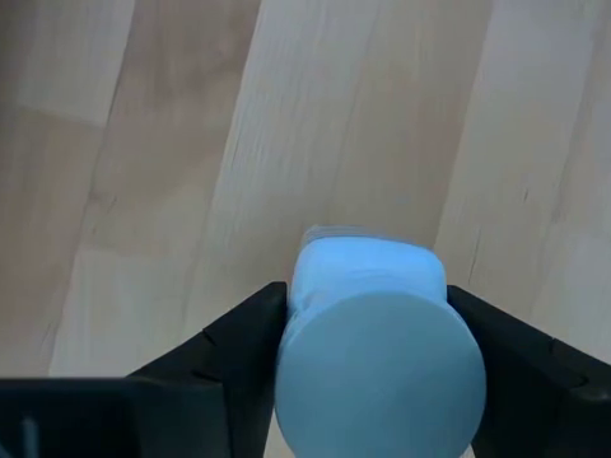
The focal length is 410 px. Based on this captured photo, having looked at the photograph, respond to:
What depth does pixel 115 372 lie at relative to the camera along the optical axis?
0.554ft

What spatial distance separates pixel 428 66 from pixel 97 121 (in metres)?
0.14

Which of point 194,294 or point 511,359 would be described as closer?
point 511,359

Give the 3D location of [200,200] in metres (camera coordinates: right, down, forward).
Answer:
(-0.042, -0.011, 0.168)

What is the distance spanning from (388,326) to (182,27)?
0.15m

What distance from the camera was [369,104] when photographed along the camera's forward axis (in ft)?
0.55

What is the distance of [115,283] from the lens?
0.17 meters

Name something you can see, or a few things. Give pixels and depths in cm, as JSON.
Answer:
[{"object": "white cap", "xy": [382, 374], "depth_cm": 7.2}]

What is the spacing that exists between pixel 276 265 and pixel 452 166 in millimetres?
83

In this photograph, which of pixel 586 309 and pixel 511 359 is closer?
pixel 511 359

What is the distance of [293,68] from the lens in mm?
167

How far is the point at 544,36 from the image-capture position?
6.56 inches

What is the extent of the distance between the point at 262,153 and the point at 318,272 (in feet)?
0.29

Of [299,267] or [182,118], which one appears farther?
[182,118]

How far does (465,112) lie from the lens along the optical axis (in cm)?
16.7

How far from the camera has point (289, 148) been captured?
0.549 feet

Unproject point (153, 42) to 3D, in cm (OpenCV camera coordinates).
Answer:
(-6.0, -7.4, 16.7)

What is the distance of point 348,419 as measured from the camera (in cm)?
7.3
